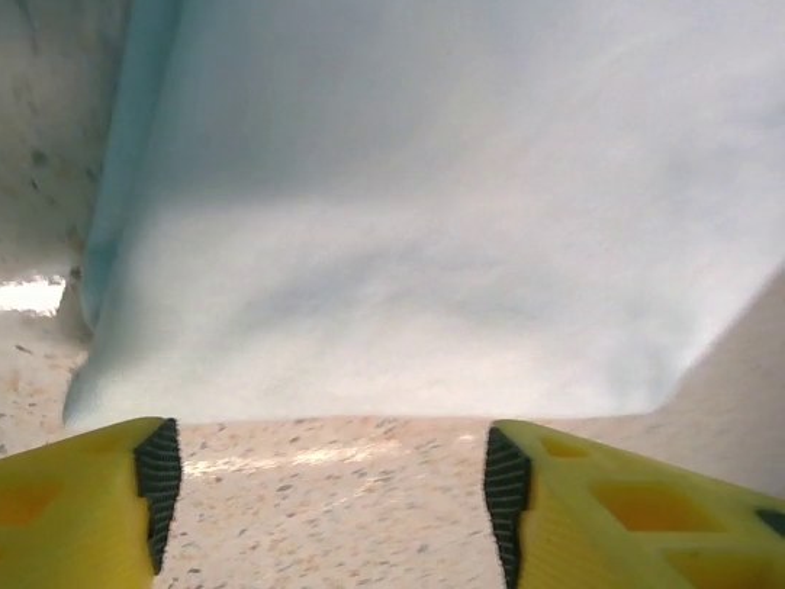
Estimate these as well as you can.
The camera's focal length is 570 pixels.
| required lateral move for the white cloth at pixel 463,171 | right |
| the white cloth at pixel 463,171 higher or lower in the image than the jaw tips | higher |
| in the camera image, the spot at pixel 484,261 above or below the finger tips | above |
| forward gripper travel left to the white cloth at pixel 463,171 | 0.07 metres |
